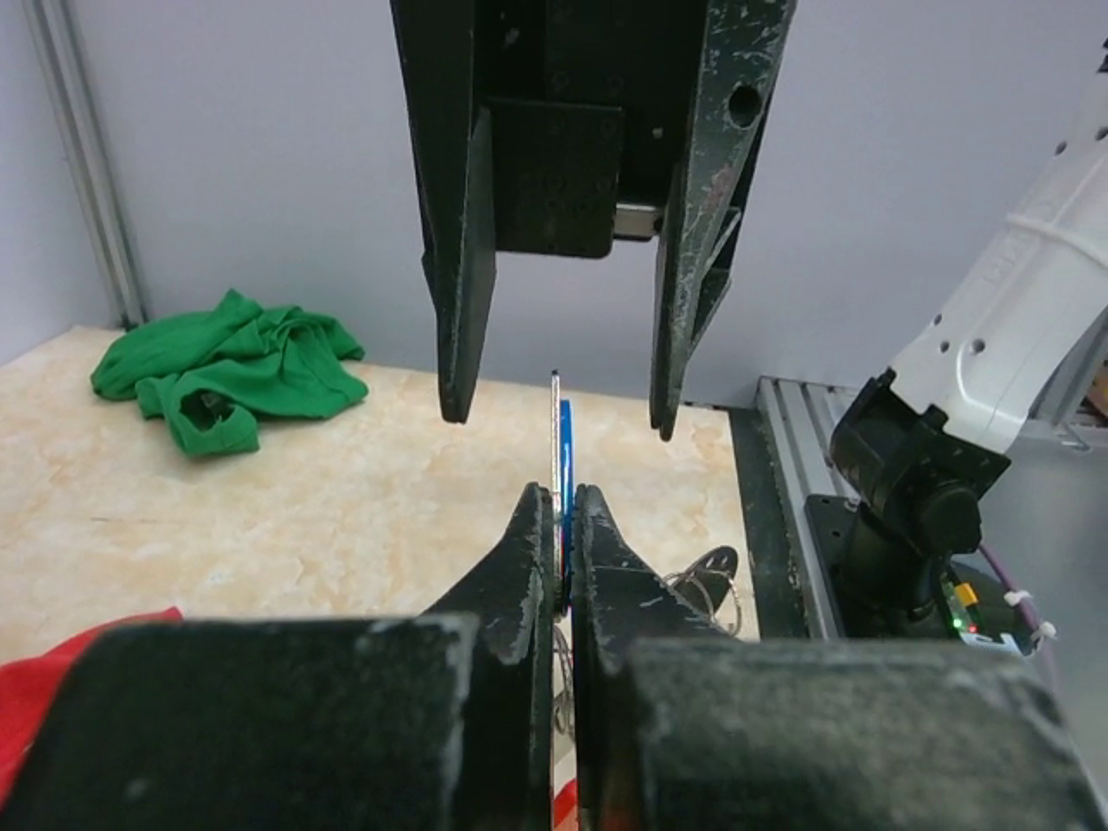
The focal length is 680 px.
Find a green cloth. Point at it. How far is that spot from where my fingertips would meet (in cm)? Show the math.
Where the fingertips would meet: pixel (567, 503), depth: about 14.9 cm
Green cloth: pixel (220, 367), depth: about 58.3 cm
Ahead = object depth - fingertip depth = 58.3 - 14.9 = 43.4 cm
Right of the fingertips: about -29.8 cm
Down from the fingertips: about -6.1 cm
Total distance = sqrt(ahead^2 + right^2 + down^2) = sqrt(43.4^2 + (-29.8)^2 + (-6.1)^2) = 53.0 cm
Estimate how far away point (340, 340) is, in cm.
70.5
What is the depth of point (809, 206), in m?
0.65
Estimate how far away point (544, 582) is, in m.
0.09
